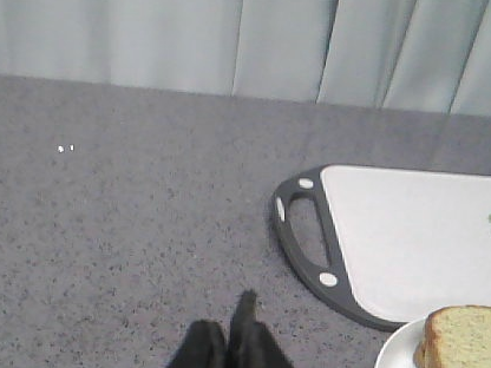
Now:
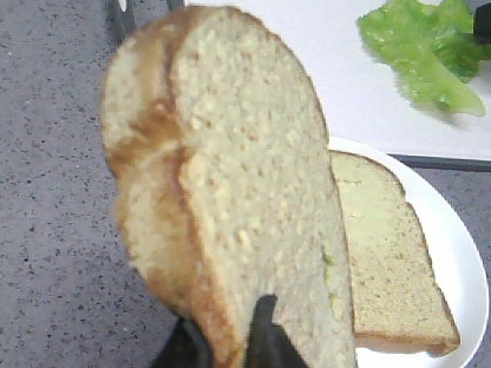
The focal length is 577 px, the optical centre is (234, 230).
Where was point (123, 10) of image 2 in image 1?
[282, 221]
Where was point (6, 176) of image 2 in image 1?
hidden
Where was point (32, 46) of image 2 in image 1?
[212, 250]
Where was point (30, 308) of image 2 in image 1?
out of view
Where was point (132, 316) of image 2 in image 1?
out of view
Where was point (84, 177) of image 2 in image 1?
hidden
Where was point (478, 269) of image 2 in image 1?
out of view
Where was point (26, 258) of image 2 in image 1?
out of view
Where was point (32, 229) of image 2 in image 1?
out of view
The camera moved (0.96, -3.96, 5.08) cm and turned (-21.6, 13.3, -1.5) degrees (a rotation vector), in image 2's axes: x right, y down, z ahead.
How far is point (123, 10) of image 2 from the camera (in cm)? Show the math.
Same point in image 1: (282, 221)
Lens distortion: small
Without the rotation = (282, 221) rotated by (21.6, -13.3, 1.5) degrees = (147, -11)
Parallax in x = 147 - 123 = 24 px
Pixels from centre = 147 - 234 = -87 px
Depth = (focal length * move right - pixels from centre * move ahead) / parallax = (577 * 0.96 - (-87) * 5.08) / 24 = (553.92 - (-441.96)) / 24 = 995.88 / 24 = 41.5 cm
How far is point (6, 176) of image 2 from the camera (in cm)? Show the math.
Same point in image 1: hidden, so can't triangulate
Estimated depth ~ 33.8 cm
